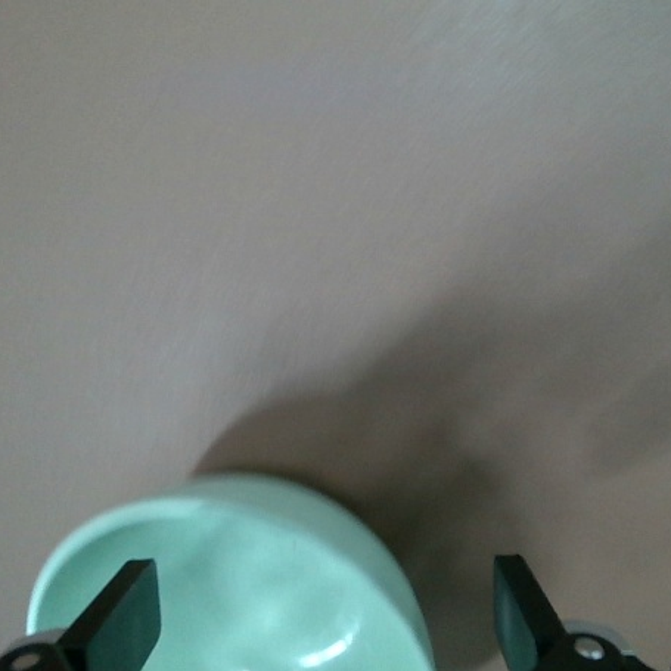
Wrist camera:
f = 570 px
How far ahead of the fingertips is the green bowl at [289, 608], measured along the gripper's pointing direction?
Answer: approximately 4.8 cm
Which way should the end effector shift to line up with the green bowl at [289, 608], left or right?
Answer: left
